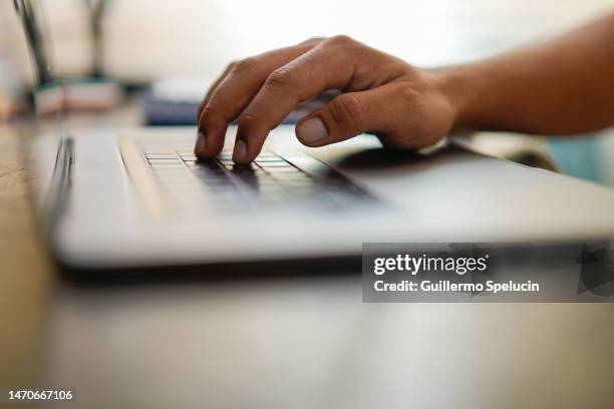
the depth at the laptop keyboard seen at column 250, row 181?
Answer: 44 cm
Estimate the camera's range to the point at column 272, row 102.
Answer: 51 cm
Need to know how much deeper the point at column 381, row 99 is than the point at column 75, row 264.
Answer: 19 cm
Where along the depth axis is the point at column 241, row 75, counting from the camera?
Answer: 54 cm
Estimate, in the real 3D scene, the distance from the point at column 75, row 264 to the laptop keyboard seen at column 250, row 181.
Answer: 12 cm
